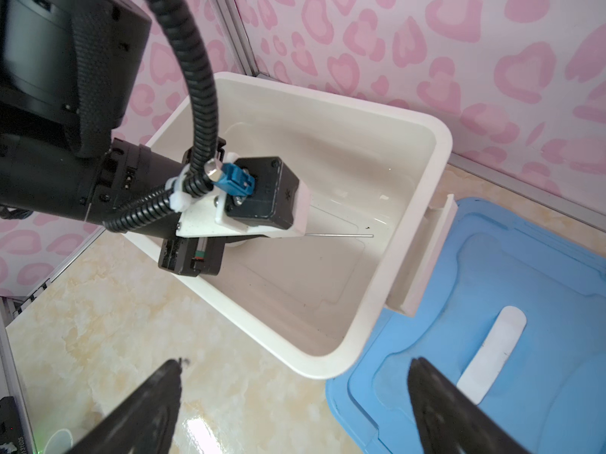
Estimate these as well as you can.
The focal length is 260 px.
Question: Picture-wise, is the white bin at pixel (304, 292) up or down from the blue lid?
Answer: up

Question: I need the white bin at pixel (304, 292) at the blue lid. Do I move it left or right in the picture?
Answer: right

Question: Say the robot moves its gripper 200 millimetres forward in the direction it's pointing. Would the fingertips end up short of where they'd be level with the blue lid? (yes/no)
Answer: no

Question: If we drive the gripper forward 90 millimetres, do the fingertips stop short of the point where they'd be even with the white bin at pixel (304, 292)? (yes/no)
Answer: yes

